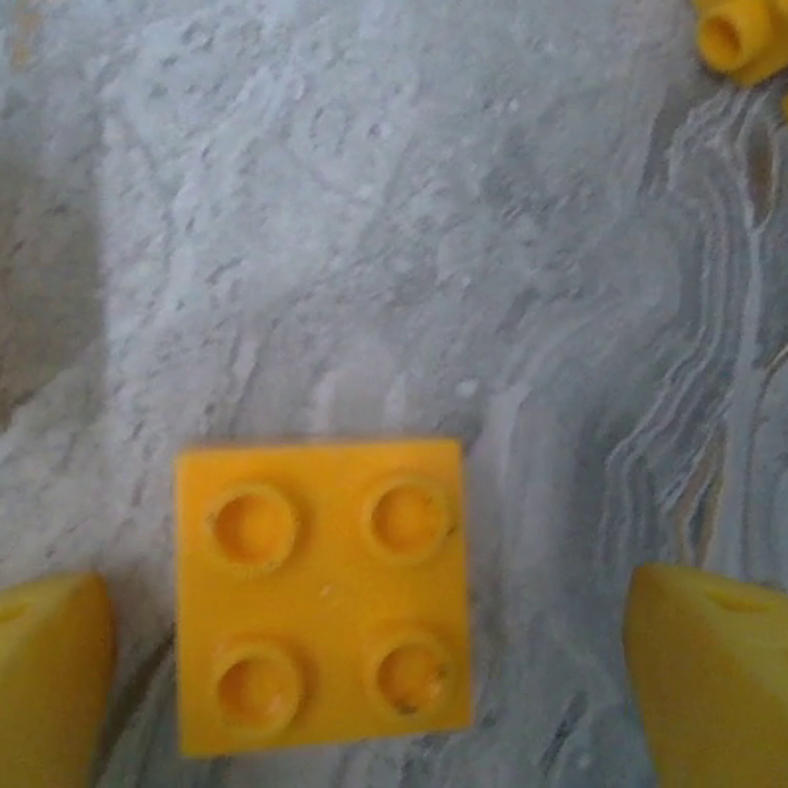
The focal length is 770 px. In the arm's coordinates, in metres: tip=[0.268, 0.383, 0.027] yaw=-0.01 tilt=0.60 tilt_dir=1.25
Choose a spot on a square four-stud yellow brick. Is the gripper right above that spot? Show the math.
Square four-stud yellow brick: at (320, 601)
Spot straight below the gripper: (370, 606)
Offset right in the image: about -0.007 m
Offset up in the image: about 0.003 m
Image right, in the arm's axes = (cos(yaw), sin(yaw)) = (cos(-0.01), sin(-0.01)) = (1.000, -0.010)
Image up, in the arm's axes = (-sin(yaw), cos(yaw)) = (0.010, 1.000)
Move = offset right * image right + offset up * image up = -0.007 * (1.000, -0.010) + 0.003 * (0.010, 1.000) = (-0.007, 0.003) m
New position = tip + move = (0.268, 0.383) + (-0.007, 0.003) = (0.261, 0.386) m
Length of the move = sqrt((-0.007)^2 + 0.003^2) = 0.008 m
Lined up (within 0.02 m)? 0.008 < 0.02, so yes
